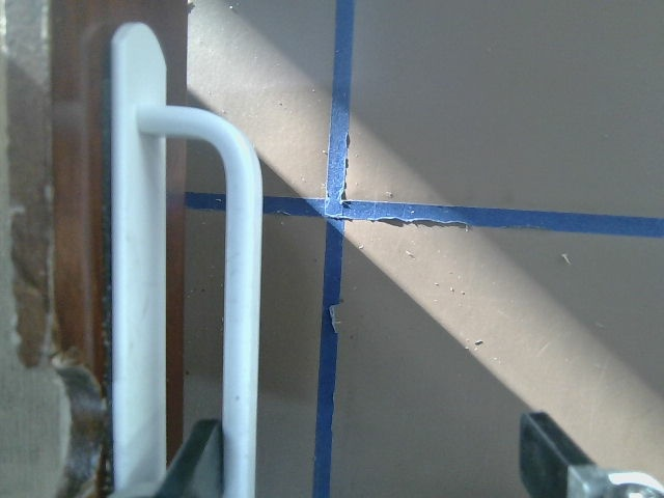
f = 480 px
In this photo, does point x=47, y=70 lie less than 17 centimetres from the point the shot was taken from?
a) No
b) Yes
b)
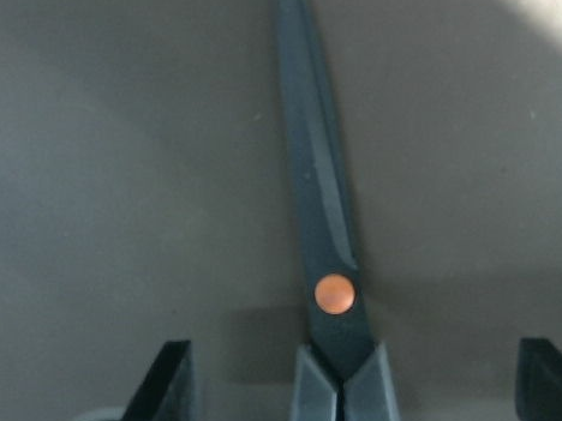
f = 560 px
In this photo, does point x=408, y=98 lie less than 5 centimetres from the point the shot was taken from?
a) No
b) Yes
a)
